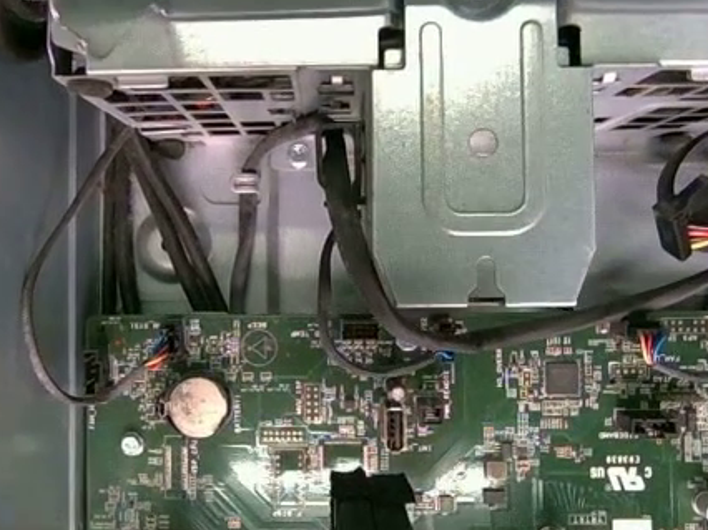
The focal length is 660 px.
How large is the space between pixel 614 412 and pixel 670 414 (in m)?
0.018

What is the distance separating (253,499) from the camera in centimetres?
22.6

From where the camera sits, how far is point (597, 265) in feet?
0.793

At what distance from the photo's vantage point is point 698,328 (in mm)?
230

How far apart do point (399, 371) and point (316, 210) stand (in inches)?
2.52

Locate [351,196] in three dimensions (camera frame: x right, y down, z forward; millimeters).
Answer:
(-1, -16, 155)

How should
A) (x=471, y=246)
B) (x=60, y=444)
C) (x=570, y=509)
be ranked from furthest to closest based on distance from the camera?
(x=570, y=509)
(x=60, y=444)
(x=471, y=246)

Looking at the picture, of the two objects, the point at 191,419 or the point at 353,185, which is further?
the point at 191,419

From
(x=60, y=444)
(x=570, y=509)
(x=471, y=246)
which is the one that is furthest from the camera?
(x=570, y=509)

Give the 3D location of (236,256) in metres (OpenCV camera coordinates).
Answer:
(-0.043, -0.003, 0.236)

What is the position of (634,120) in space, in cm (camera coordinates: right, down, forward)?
(9.1, -4.7, 21.6)

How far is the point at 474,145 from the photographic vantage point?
0.144 m

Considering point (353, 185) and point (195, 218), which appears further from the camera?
point (195, 218)

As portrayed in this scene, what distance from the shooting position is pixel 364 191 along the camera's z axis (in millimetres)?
156

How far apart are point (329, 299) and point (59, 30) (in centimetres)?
12.4

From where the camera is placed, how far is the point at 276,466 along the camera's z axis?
22.6 centimetres

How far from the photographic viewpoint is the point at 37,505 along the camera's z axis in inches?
7.63

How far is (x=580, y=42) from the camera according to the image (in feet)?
0.481

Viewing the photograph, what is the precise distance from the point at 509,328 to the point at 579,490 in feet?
0.202

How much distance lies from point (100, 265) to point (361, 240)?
0.127 metres

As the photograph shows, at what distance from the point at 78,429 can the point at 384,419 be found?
0.340ft

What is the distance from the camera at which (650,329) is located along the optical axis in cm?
21.2

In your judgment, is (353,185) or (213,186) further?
(213,186)
